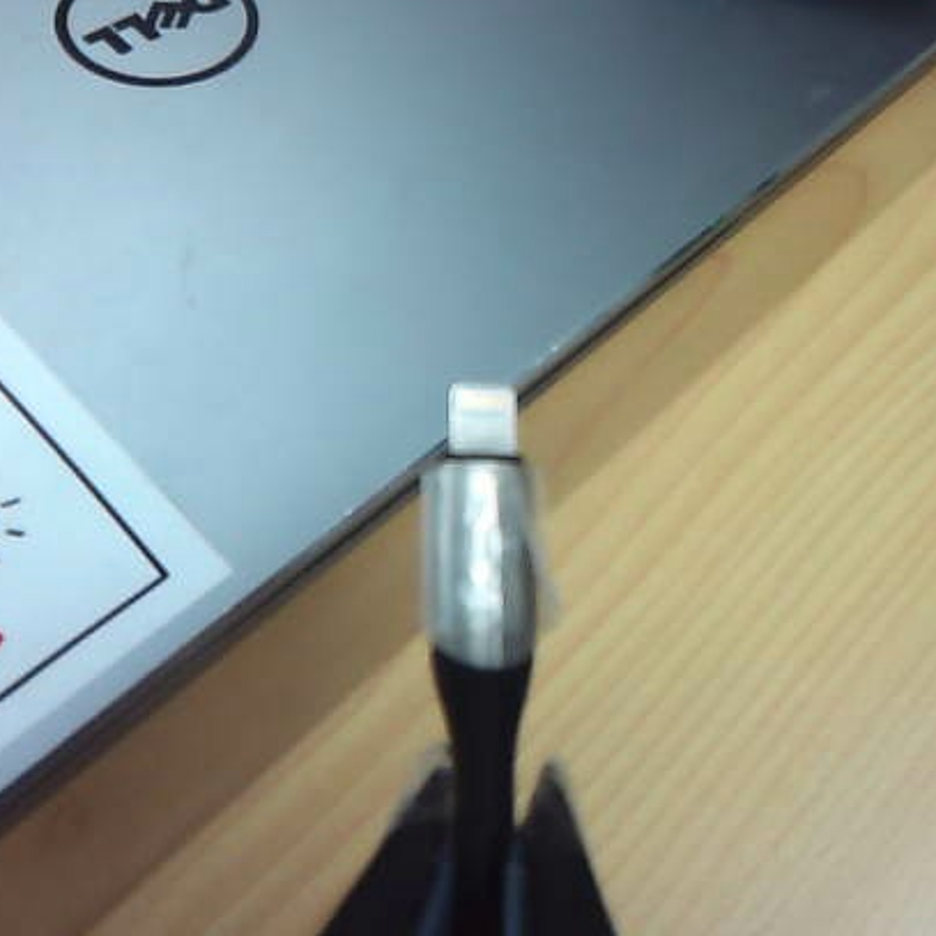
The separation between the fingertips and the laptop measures 15.5 cm.
